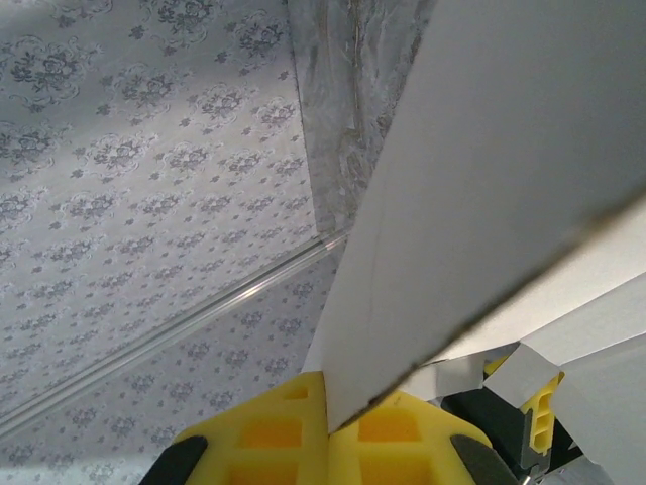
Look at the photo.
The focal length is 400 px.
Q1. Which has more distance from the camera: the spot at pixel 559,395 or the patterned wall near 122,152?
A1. patterned wall near 122,152

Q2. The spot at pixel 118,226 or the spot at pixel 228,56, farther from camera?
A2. spot at pixel 118,226

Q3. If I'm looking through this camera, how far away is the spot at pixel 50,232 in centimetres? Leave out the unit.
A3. 47.7

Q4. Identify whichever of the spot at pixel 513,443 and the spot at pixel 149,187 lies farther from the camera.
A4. spot at pixel 149,187

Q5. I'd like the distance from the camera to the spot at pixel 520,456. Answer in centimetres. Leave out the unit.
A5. 22.3

